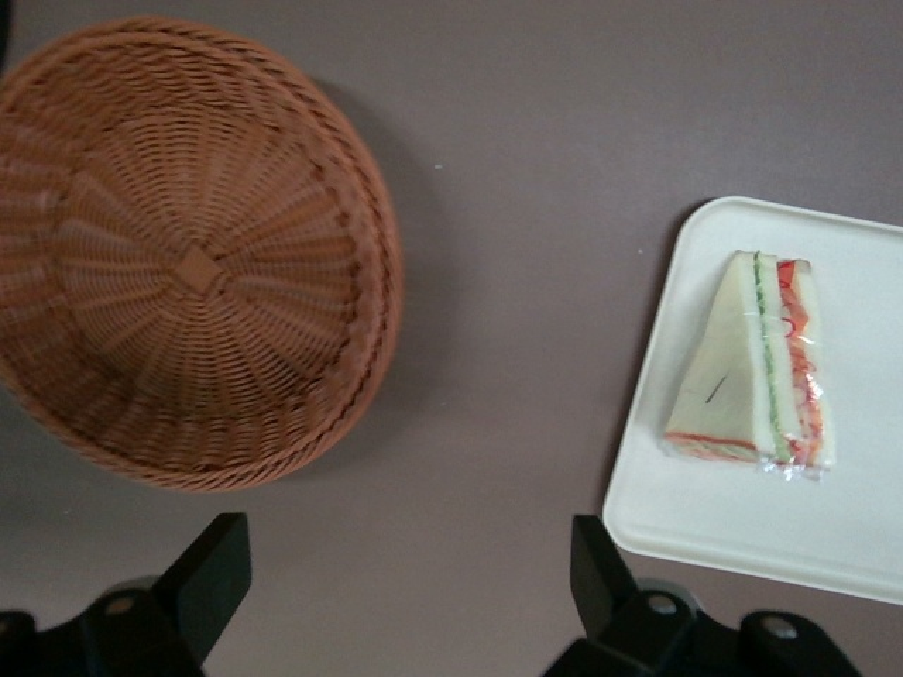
if the hand moves 0.4 m straight ahead, does it still fall short of the basket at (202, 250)
Reply YES or NO.
NO
What lateral offset separates the basket from the gripper's fingertips (meters)?
left 0.160 m
In camera terms, does the TCP go up or down to point at the basket?
up
